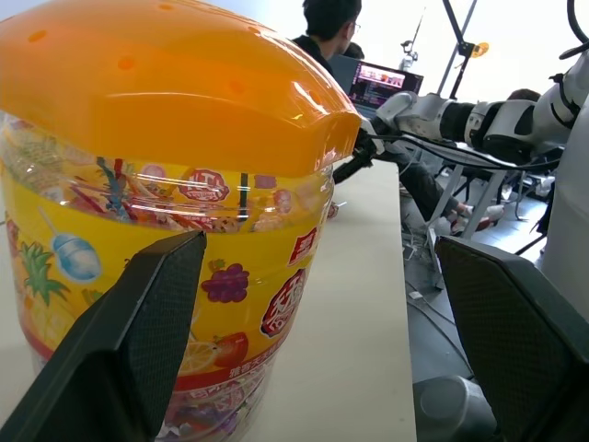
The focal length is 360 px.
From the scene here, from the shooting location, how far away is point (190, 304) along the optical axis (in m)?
0.090

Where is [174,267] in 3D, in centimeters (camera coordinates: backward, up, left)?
(-7.7, -1.0, 2.5)

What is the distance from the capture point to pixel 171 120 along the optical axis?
0.299 ft

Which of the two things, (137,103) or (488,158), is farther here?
(488,158)

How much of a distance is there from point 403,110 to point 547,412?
542mm

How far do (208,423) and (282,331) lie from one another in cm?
5.5

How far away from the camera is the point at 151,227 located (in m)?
0.109

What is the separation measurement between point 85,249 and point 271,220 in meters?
0.058

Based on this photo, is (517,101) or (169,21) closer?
(169,21)

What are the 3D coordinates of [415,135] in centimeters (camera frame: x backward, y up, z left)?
(-54.2, 13.0, -18.2)

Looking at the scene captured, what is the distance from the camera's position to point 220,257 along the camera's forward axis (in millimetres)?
118

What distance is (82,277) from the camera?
11.5 centimetres

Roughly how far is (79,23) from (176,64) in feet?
0.092

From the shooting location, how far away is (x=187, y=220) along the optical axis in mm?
111

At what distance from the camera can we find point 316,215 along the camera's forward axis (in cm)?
14.4

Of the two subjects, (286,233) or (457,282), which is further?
(286,233)

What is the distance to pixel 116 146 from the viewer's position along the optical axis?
9.2 centimetres
